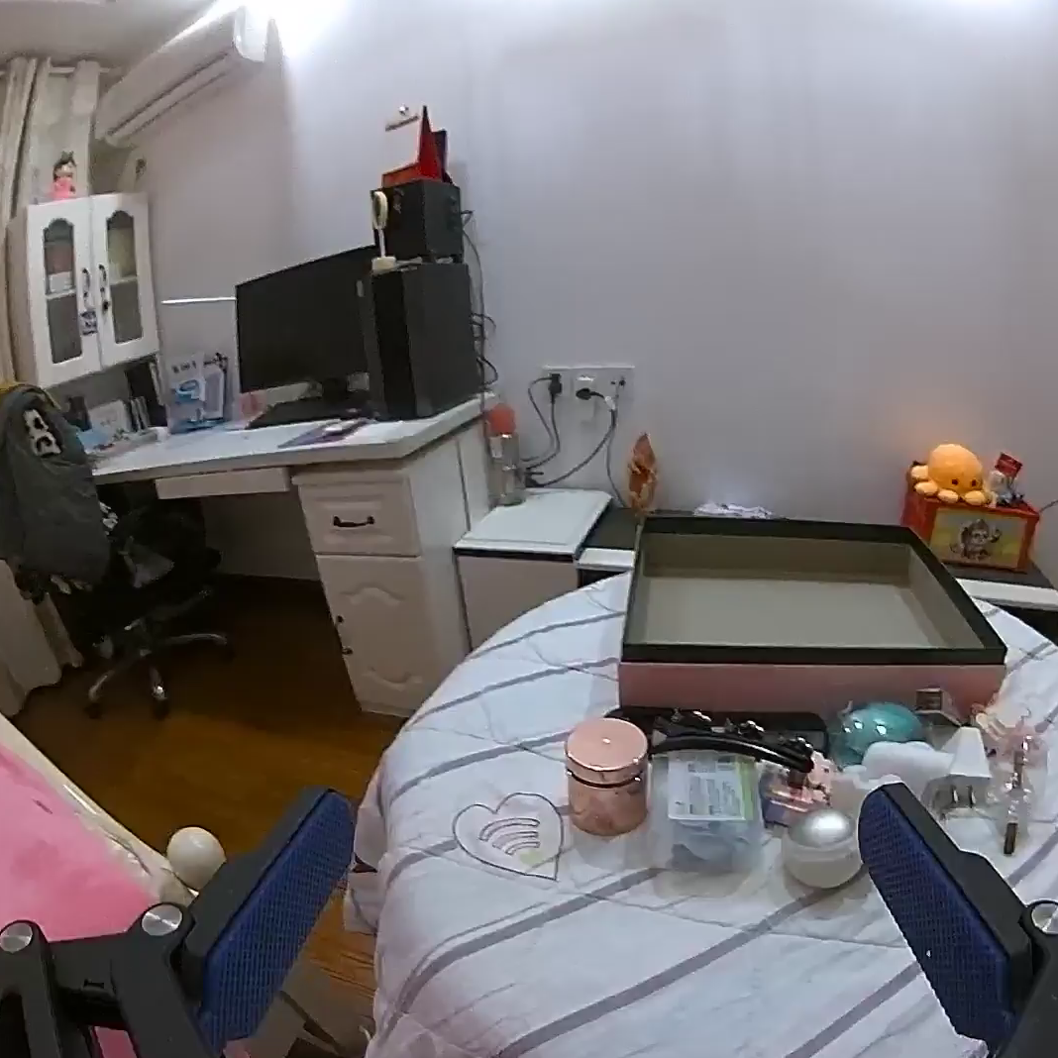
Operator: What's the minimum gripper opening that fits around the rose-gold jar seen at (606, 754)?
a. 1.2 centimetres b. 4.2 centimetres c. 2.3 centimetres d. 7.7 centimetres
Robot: b
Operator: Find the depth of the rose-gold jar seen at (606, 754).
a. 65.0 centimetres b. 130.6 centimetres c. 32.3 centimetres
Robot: c
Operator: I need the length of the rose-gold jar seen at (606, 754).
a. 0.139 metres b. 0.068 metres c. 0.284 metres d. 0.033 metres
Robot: b
